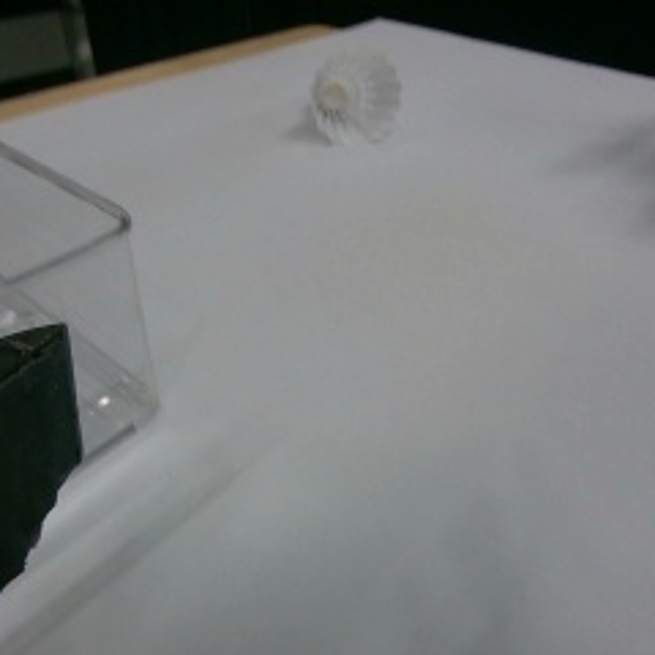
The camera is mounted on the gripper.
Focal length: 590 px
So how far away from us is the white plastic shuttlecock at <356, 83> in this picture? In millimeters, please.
405
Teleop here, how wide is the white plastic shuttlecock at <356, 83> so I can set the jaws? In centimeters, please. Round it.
6
